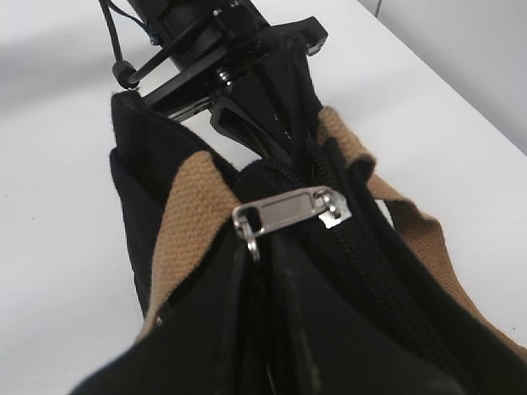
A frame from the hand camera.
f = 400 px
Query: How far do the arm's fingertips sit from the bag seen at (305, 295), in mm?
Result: 38 millimetres
